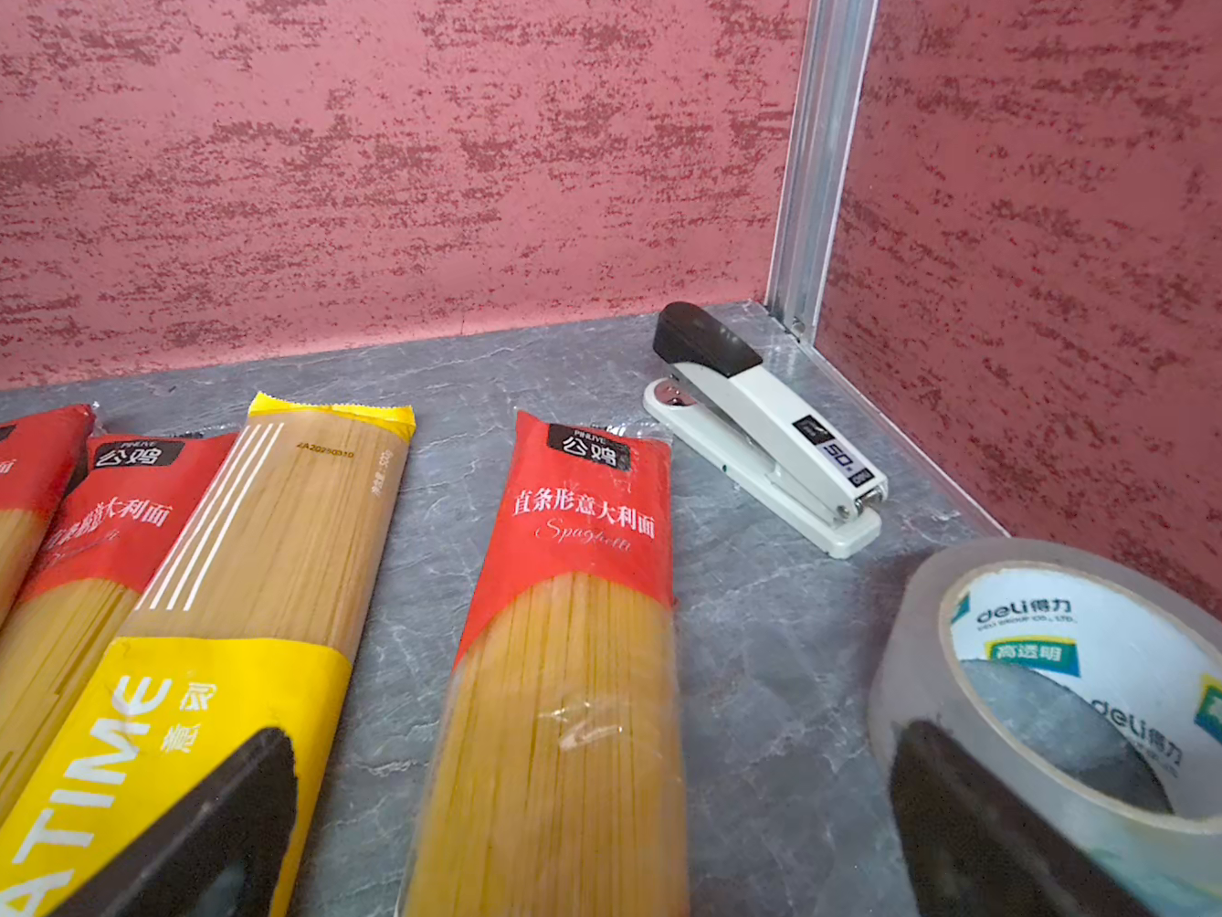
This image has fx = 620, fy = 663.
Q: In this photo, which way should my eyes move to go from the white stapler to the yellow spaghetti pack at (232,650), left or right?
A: Left
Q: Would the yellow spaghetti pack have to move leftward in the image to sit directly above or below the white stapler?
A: No
